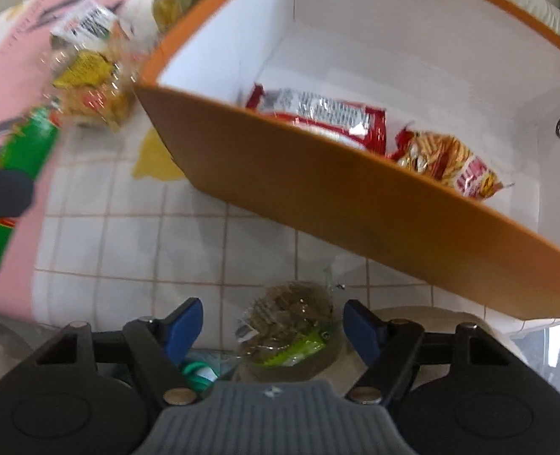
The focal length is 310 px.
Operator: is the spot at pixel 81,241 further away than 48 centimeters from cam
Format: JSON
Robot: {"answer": false}
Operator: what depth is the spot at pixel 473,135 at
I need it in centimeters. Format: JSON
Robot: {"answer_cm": 24.4}
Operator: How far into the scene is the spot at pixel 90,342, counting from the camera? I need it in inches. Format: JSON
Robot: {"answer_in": 2.8}
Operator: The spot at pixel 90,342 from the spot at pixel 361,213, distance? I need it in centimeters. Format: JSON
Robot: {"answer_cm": 12.6}
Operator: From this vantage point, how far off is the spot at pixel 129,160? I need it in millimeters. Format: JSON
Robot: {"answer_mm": 237}
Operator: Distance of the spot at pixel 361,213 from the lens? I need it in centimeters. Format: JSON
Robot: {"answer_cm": 14.9}
